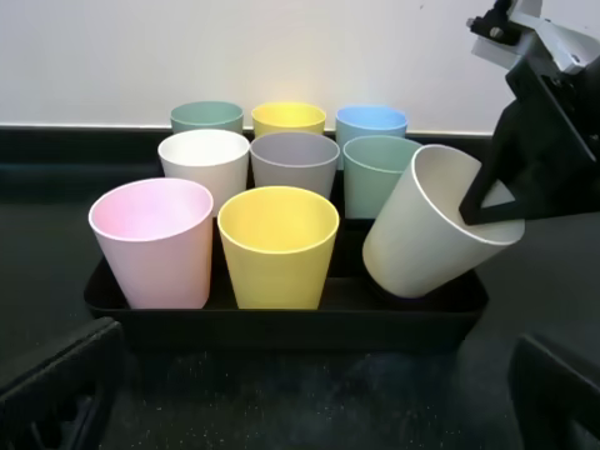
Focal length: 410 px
Input: Find the tray and give the pixel.
Output: (279, 328)
Input: How far away from the viewer does the surface at (319, 420) sit?
Output: 233 millimeters
